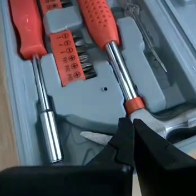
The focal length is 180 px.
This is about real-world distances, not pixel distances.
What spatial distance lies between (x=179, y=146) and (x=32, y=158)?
0.09 meters

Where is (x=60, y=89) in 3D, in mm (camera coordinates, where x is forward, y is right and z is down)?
(129, -26, -6)

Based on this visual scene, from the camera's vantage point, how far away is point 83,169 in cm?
3.5

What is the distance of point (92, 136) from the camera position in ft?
0.39

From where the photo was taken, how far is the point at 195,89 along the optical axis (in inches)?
4.67

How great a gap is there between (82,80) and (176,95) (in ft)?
0.23

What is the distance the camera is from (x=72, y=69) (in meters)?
0.13

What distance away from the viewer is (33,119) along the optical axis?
12.6cm

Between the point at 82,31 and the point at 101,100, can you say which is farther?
the point at 82,31

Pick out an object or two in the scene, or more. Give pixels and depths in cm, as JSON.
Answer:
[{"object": "red collar", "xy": [133, 103], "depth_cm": 11.9}]

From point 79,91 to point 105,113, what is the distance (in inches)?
0.96

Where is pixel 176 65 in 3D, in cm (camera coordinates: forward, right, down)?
(12.8, 5.8, -2.4)

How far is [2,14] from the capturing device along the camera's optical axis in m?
0.15

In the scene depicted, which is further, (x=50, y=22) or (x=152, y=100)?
(x=50, y=22)

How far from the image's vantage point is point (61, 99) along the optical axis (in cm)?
12.7

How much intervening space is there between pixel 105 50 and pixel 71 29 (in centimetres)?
3.5

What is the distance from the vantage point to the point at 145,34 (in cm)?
14.7
